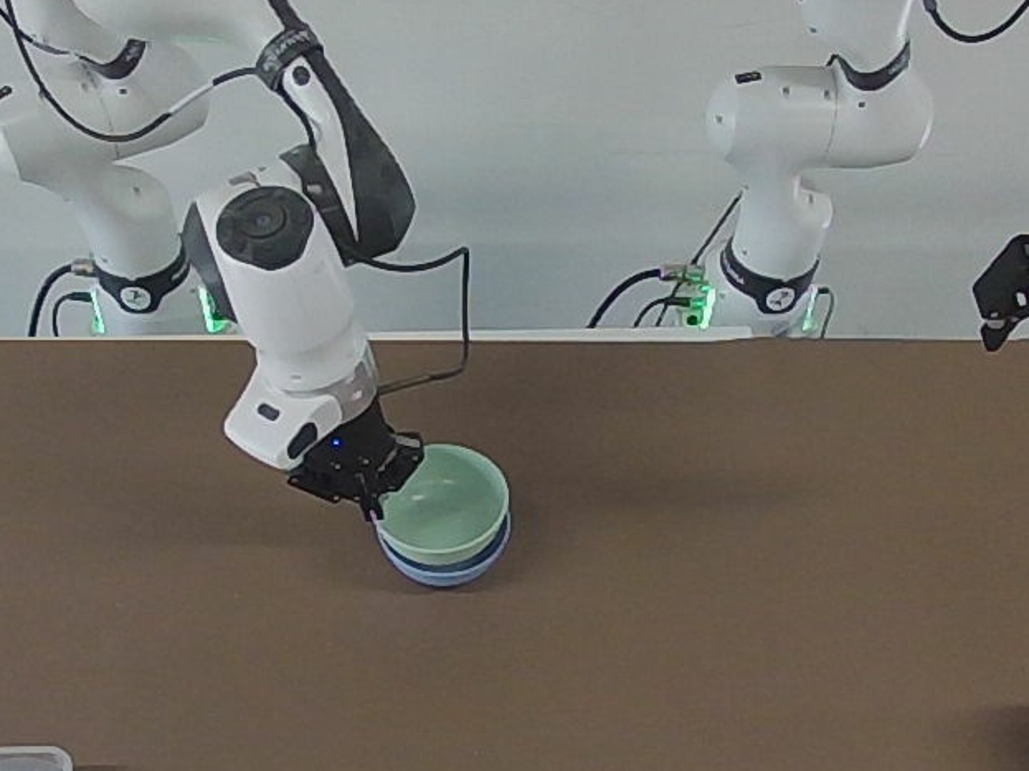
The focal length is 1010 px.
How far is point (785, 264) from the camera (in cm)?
127.3
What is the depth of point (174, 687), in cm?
96.7
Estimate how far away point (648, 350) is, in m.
1.25
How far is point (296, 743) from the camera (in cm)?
93.8
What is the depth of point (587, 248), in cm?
192.8
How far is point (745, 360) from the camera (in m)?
1.24
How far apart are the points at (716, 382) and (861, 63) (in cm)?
36.5
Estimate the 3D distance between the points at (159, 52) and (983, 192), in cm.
149.0
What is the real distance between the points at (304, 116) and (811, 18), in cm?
59.2
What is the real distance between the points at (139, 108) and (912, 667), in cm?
99.3
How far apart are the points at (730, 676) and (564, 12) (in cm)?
109.9
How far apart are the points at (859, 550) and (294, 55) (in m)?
0.73
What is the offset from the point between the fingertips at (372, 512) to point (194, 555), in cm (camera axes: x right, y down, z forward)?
-19.2, 4.3, 6.9
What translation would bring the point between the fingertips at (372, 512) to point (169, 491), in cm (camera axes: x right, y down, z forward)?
-23.2, -2.6, 11.9
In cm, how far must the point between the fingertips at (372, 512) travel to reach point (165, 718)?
27.4
